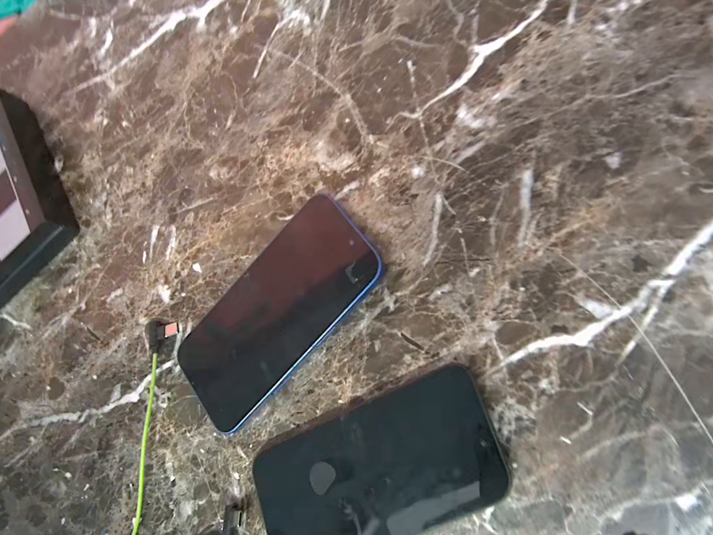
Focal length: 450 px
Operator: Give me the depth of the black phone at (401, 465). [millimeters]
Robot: About 242 mm.
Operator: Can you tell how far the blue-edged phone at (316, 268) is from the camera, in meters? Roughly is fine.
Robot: I'd estimate 0.28 m.
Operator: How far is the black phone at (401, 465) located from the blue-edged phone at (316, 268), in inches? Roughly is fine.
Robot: Roughly 5 in.
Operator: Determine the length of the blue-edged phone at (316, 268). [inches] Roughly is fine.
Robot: close to 6 in
